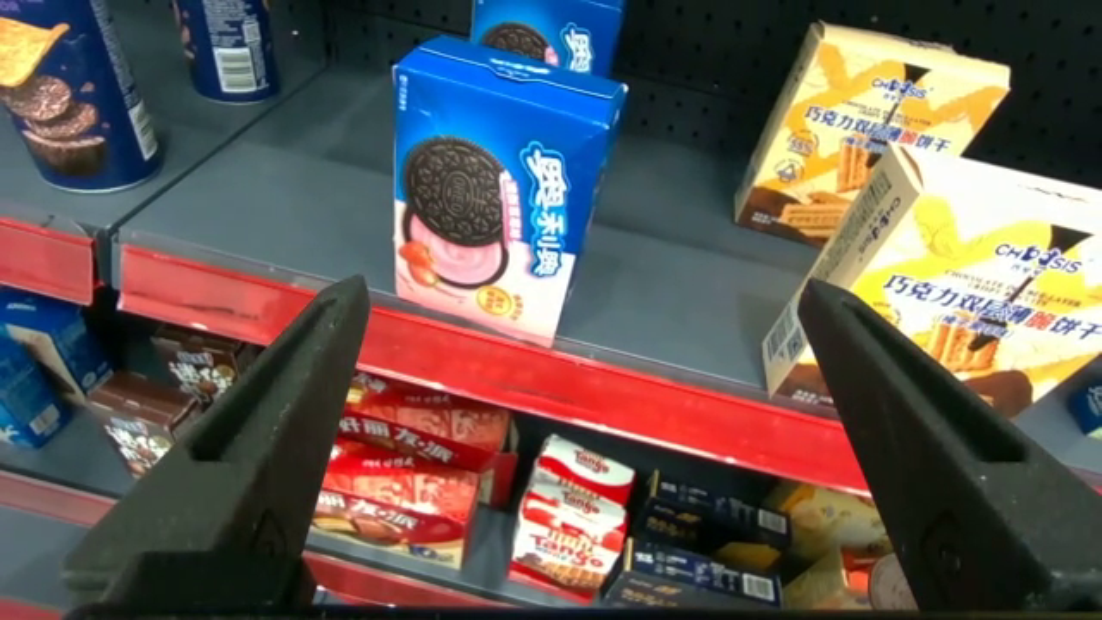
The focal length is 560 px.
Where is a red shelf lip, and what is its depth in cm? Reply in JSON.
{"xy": [47, 260], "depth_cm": 33.5}
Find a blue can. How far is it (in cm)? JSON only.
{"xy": [224, 24], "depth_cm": 42.7}
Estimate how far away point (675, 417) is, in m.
0.337
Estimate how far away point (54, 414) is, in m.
0.658
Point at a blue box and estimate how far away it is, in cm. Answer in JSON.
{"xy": [557, 31], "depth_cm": 37.6}
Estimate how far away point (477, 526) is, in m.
0.692
